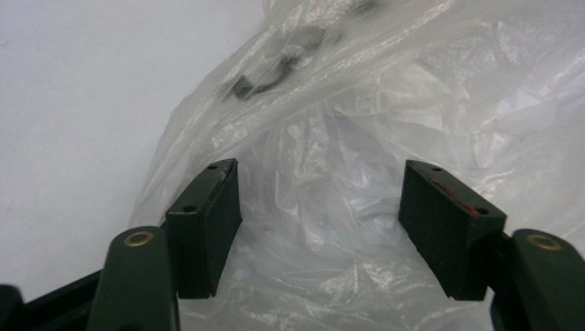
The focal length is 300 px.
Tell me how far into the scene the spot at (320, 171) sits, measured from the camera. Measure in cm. About 10.0 centimetres
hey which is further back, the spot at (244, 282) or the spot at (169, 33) The spot at (169, 33)
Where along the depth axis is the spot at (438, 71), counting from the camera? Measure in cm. About 12.1 centimetres
